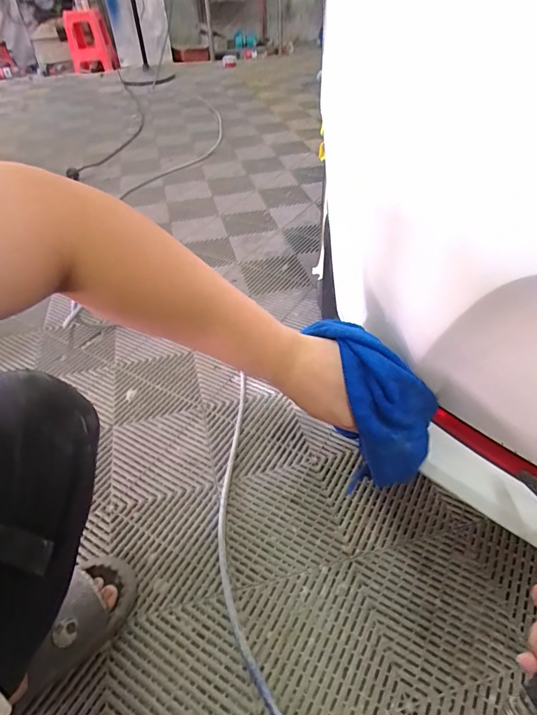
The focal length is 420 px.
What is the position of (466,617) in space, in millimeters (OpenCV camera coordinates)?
(314, 414, 674)

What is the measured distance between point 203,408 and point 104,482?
26.9 cm

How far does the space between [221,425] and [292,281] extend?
62.4 cm

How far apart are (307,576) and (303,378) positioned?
46.3 cm

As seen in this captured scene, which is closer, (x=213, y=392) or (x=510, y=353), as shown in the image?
(x=510, y=353)

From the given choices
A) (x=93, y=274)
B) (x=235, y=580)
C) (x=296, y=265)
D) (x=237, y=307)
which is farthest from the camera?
(x=296, y=265)

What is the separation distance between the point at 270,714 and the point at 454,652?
288 mm

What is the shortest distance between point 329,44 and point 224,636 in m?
0.998

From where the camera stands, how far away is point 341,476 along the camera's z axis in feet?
2.864

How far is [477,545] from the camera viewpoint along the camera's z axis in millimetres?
752

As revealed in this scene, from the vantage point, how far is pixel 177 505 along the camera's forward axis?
834 millimetres

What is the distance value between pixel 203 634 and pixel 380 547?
33.0cm

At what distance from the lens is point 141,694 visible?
2.004ft

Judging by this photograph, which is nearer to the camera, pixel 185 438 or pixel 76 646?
pixel 76 646

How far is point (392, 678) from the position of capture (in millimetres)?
620

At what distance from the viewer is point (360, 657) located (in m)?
0.640

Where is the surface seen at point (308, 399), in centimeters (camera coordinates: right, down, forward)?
(4.1, 4.3, 43.8)

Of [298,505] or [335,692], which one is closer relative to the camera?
[335,692]

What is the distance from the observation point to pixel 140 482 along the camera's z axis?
87.2cm

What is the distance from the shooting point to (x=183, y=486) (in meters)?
0.867

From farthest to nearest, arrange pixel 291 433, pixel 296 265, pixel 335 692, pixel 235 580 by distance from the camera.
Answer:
pixel 296 265 > pixel 291 433 > pixel 235 580 > pixel 335 692

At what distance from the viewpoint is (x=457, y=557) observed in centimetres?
74.0

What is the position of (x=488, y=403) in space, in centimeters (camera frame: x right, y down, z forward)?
(20.5, 4.3, 39.5)
